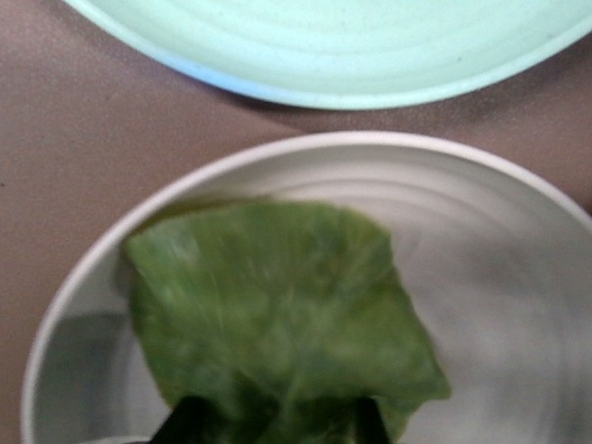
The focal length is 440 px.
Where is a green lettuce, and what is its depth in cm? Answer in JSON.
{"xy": [281, 298], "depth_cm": 12.5}
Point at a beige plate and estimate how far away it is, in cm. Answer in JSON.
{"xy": [528, 286], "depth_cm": 13.9}
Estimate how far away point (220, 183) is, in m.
0.109
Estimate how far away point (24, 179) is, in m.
0.128
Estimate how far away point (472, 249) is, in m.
0.136
